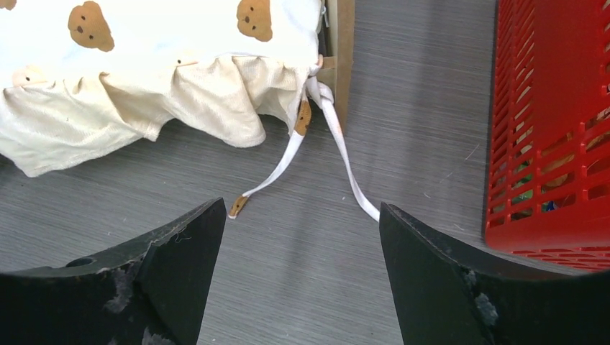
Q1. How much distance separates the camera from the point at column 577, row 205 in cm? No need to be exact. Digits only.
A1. 19

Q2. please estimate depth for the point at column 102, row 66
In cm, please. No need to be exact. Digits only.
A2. 27

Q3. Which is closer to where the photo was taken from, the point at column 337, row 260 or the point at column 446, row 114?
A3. point at column 337, row 260

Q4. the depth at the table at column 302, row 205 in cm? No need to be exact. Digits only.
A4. 36

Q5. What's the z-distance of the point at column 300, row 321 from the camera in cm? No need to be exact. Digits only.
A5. 32

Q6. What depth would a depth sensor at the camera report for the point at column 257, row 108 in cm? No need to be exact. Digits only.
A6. 32

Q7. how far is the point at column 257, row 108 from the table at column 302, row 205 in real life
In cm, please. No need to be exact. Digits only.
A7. 12

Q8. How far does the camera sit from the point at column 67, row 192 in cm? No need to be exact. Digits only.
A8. 39

